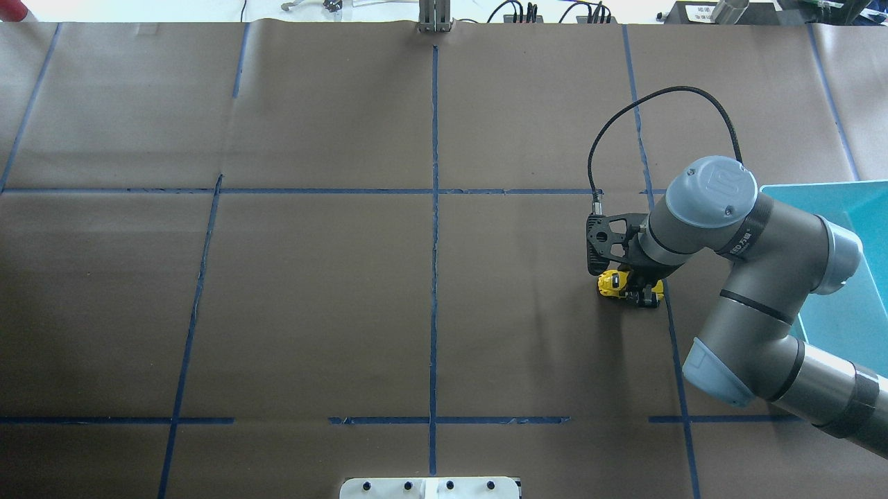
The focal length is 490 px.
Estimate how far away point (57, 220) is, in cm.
86.6
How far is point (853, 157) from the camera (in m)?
0.933
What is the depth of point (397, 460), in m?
0.736
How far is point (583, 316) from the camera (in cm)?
81.7
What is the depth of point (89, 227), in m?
0.862
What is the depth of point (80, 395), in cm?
76.3
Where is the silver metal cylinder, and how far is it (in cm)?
(725, 12), 107.6 cm
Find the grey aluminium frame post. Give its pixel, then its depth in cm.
(434, 16), 99.1 cm
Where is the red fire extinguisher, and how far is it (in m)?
(10, 10), 1.142 m
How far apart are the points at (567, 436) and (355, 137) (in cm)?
65.1
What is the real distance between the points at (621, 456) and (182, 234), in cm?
82.0
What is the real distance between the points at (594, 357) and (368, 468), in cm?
39.4
